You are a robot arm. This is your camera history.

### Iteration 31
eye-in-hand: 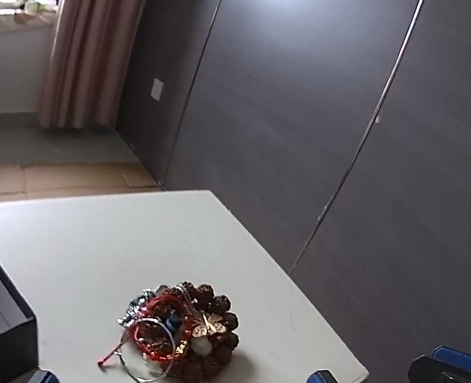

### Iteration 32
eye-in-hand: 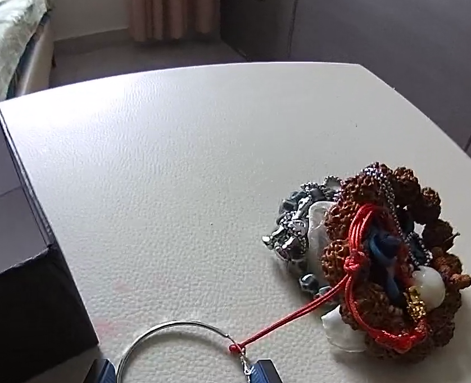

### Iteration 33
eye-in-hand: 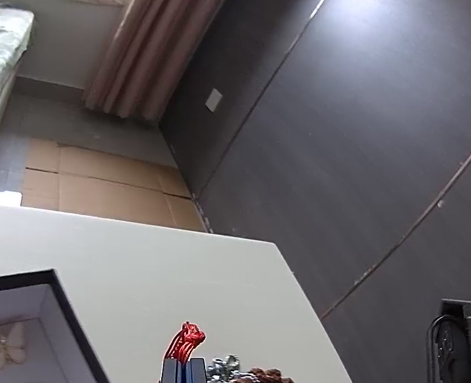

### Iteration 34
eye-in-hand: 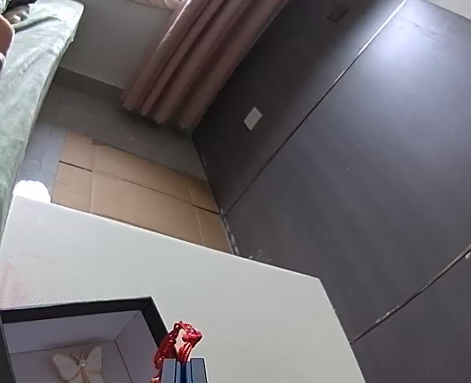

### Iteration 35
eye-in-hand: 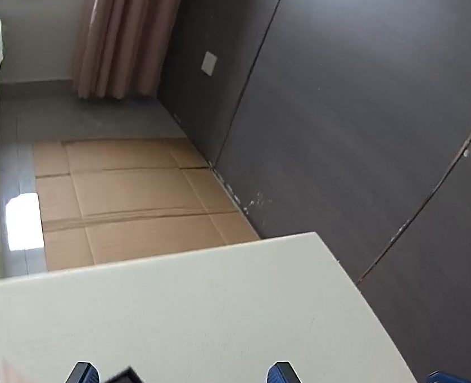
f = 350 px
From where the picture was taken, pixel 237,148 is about 1273 mm away.
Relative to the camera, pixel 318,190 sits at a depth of 966 mm.
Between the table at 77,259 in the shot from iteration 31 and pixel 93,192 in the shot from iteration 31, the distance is 1027 mm.
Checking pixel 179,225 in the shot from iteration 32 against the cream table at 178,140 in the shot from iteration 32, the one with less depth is pixel 179,225 in the shot from iteration 32.
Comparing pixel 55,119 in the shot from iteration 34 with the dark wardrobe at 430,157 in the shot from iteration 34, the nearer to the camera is the dark wardrobe at 430,157 in the shot from iteration 34.
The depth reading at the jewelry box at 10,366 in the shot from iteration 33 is 178 mm.
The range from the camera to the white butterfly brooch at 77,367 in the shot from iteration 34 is 190 mm.
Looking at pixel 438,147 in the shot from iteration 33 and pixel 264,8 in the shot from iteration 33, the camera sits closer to pixel 438,147 in the shot from iteration 33.
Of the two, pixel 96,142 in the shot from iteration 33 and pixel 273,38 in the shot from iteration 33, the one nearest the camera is pixel 273,38 in the shot from iteration 33.
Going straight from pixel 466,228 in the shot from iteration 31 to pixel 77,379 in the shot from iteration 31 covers 647 mm.
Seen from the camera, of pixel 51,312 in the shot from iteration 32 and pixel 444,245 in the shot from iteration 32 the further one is pixel 444,245 in the shot from iteration 32.
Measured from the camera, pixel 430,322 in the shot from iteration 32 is 123 mm away.
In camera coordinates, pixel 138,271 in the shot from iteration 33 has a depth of 329 mm.
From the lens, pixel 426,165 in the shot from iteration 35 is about 694 mm away.
